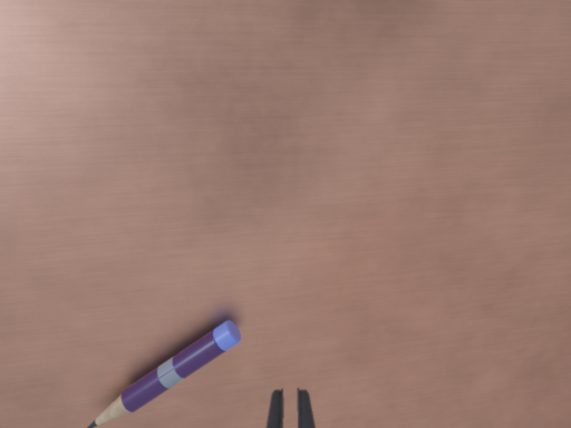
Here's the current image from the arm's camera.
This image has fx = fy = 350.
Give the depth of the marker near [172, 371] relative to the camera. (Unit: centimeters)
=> 23.2
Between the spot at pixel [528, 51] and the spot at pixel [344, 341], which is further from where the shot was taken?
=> spot at pixel [344, 341]
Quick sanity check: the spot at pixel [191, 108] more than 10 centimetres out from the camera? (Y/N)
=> Y
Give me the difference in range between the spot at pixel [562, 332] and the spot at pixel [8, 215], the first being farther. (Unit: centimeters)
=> 11.1
